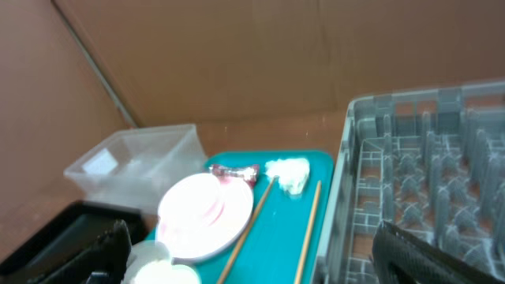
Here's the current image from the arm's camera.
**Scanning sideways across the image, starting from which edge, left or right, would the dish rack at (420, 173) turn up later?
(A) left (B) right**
(A) left

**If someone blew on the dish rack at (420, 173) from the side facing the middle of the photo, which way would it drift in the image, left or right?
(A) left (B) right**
(B) right

